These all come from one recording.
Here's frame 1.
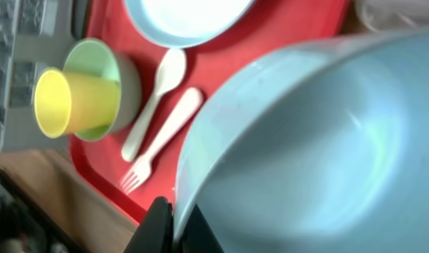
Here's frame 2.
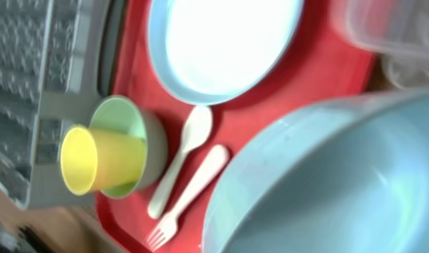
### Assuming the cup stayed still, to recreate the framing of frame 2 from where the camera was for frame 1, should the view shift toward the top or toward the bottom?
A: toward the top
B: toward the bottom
A

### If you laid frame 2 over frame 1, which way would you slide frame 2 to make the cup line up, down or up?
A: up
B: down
A

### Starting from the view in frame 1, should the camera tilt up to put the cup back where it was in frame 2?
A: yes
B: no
A

